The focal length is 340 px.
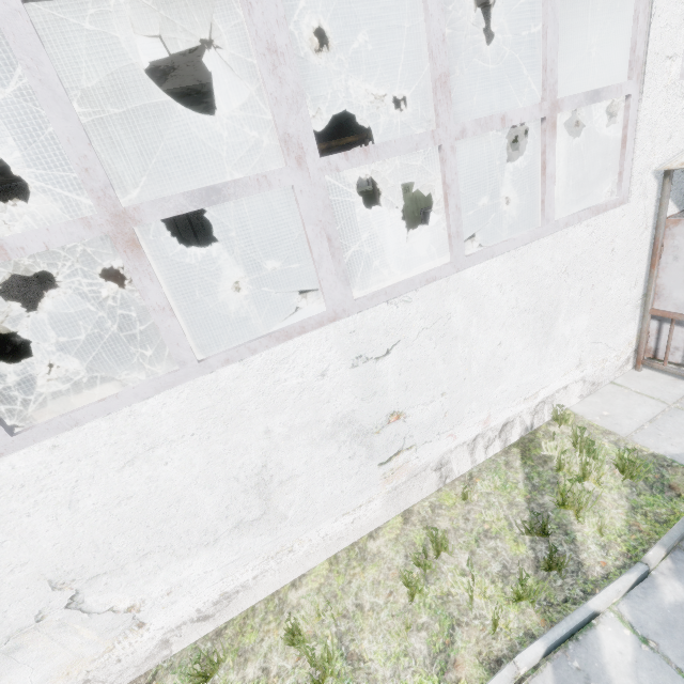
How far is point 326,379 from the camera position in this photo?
3.22 meters

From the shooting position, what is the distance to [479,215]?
42.3 feet

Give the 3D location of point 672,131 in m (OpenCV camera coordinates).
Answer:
(4.03, -2.56, 4.17)

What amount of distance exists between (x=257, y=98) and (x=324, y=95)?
3609mm

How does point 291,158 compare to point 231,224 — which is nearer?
point 291,158

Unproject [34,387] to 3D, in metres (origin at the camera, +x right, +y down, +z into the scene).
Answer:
(-10.30, 1.52, 11.47)

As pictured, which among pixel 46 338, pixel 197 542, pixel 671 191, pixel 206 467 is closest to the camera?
pixel 206 467

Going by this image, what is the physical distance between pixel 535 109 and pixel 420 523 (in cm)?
457

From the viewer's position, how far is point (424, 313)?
346 cm

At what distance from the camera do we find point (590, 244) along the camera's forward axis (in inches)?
165

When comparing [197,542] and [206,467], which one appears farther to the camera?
[197,542]

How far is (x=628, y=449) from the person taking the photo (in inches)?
153

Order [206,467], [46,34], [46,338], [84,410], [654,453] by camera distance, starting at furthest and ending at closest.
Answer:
[46,338]
[46,34]
[654,453]
[206,467]
[84,410]

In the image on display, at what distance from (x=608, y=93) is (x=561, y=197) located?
7.41 metres

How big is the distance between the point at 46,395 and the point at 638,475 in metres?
14.1

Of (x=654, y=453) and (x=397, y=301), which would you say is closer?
(x=397, y=301)

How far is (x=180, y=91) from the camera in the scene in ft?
31.6

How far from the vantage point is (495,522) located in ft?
12.7

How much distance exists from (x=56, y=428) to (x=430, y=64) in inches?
158

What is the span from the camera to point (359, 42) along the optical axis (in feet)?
31.5

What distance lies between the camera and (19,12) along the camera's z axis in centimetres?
179

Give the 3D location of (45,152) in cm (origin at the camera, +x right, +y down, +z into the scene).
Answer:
(-1028, -657, 1185)

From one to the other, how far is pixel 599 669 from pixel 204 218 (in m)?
20.5
